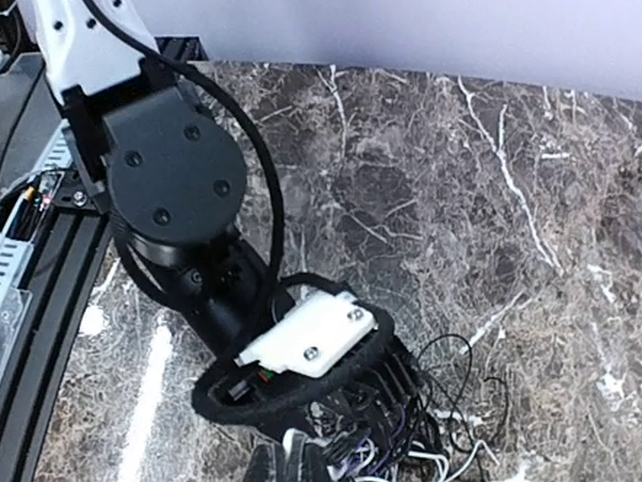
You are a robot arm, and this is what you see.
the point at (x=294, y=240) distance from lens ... 447 mm.
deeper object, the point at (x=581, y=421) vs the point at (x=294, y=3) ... The point at (x=294, y=3).
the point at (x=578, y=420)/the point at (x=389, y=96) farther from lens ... The point at (x=389, y=96).
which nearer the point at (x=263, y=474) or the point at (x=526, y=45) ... The point at (x=263, y=474).
